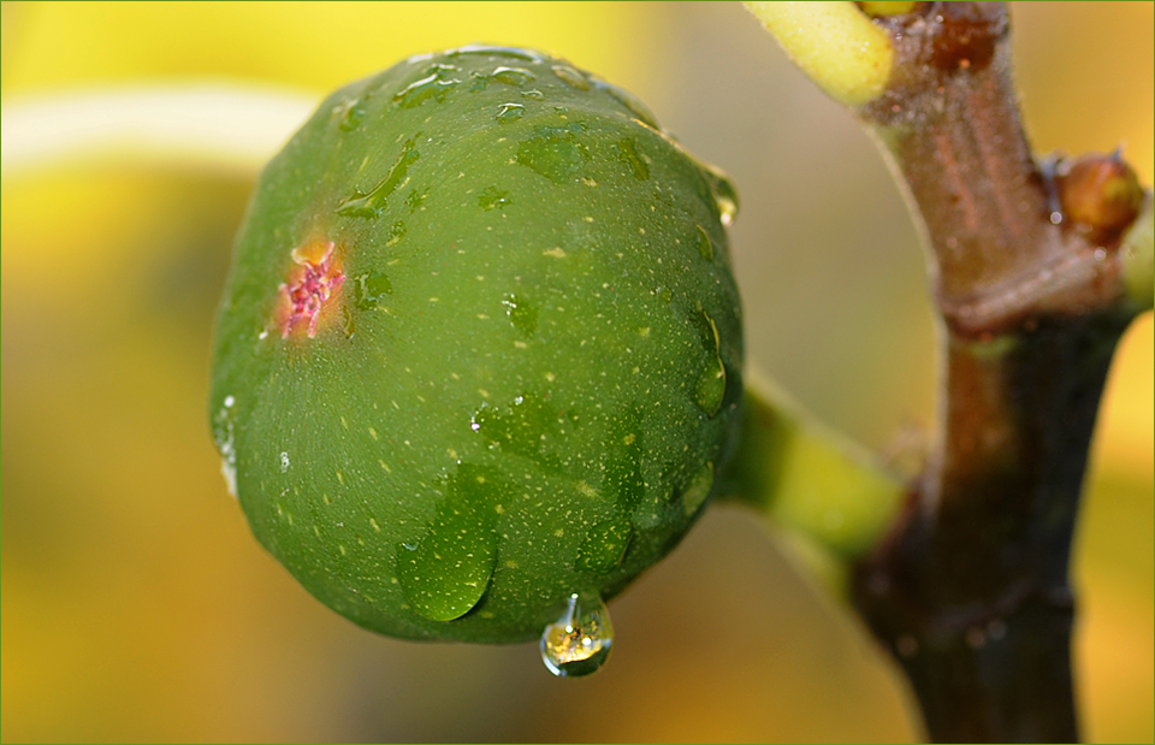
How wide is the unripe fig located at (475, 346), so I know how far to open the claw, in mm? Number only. 37
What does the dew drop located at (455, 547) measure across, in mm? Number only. 6
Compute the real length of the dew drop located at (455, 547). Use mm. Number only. 10
